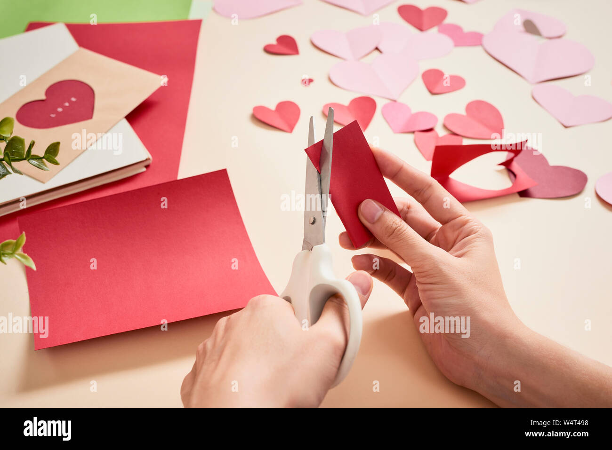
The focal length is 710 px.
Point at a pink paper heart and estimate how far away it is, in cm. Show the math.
Location: (538, 55)
Edges: (482, 44), (592, 65)
Span in the image = √((592 - 482)² + (65 - 44)²) = 112 px
True span ≈ 10.4 cm
Depth = focal length · true span / span in the image = 710 · 10.4 / 112 = 65.9 cm
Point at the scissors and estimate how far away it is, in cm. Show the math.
Location: (319, 256)
Edges: (312, 120), (334, 384)
Span in the image = √((334 - 312)² + (384 - 120)²) = 265 px
True span ≈ 15.2 cm
Depth = focal length · true span / span in the image = 710 · 15.2 / 265 = 40.7 cm
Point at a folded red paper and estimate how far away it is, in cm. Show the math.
Location: (140, 260)
Edges: (28, 282), (248, 238)
Span in the image = √((248 - 28)² + (282 - 238)²) = 224 px
True span ≈ 14.9 cm
Depth = focal length · true span / span in the image = 710 · 14.9 / 224 = 47.2 cm
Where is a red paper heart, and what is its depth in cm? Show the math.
Location: (548, 177)
Edges: (514, 160), (583, 189)
Span in the image = √((583 - 514)² + (189 - 160)²) = 75 px
True span ≈ 5.7 cm
Depth = focal length · true span / span in the image = 710 · 5.7 / 75 = 54.0 cm
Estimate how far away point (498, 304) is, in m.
0.42
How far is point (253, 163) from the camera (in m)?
0.55
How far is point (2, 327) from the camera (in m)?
0.45
